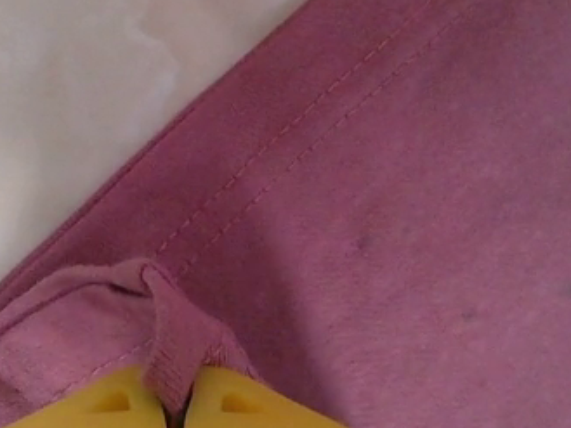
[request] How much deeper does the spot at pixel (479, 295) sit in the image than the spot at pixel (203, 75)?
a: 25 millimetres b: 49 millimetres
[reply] a
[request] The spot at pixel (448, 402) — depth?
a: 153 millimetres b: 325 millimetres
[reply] a
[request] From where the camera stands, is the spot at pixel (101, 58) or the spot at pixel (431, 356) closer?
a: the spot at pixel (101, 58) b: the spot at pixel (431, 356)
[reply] a
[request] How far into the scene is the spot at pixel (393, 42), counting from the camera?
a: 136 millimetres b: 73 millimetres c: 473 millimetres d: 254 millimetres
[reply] a
